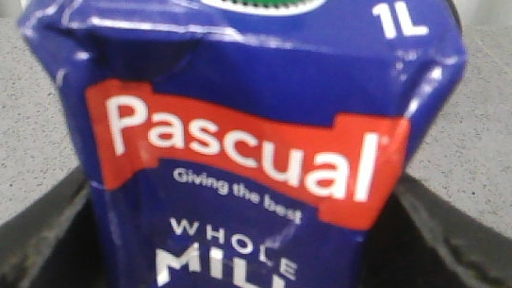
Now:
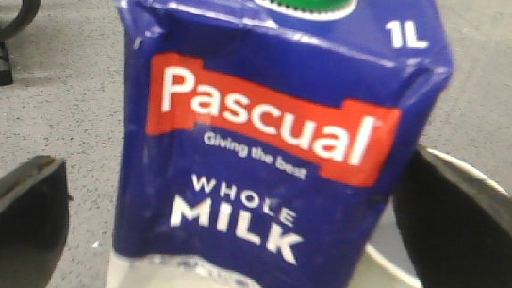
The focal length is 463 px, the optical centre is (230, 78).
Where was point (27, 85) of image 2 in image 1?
hidden
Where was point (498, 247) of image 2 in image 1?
on the gripper
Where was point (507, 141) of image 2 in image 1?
out of view
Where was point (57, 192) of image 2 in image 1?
on the gripper
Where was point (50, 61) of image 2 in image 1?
hidden
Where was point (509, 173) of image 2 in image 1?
out of view
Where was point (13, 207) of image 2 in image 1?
on the gripper
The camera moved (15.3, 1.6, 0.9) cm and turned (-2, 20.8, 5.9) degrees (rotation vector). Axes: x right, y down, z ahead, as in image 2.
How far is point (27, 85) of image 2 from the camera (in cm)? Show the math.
In image 1: hidden, so can't triangulate
Estimated depth ≈ 36.3 cm
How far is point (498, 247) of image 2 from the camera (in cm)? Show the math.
In image 1: it moves with the camera, so can't triangulate
Estimated depth ≈ 7.2 cm
